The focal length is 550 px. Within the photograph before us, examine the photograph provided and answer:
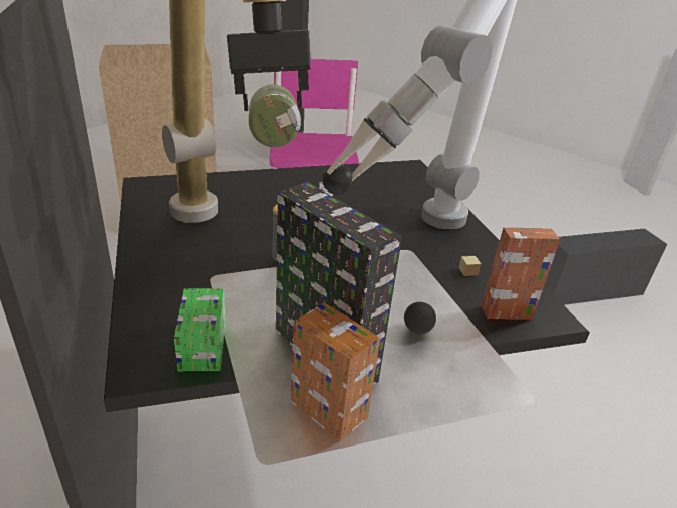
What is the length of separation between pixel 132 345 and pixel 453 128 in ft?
2.63

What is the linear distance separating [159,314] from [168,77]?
180.3 cm

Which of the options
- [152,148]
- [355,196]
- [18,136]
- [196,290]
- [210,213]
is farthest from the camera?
[152,148]

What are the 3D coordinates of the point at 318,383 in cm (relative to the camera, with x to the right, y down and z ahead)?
(-2.8, 18.0, 76.4)

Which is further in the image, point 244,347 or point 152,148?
point 152,148

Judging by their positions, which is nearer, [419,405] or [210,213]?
[419,405]

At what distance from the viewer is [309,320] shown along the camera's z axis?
0.75m

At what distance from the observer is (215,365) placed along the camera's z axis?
86.8 centimetres

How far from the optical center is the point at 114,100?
2449mm

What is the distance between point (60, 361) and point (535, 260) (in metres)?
0.81

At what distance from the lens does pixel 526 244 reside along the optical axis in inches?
37.76

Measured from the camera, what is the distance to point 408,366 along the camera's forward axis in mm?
922

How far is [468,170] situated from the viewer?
49.09 inches

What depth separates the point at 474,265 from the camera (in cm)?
114.6

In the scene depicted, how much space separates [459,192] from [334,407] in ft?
2.21

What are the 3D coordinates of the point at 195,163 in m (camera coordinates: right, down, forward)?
(-0.316, -0.200, 1.202)

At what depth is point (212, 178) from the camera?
1.45m
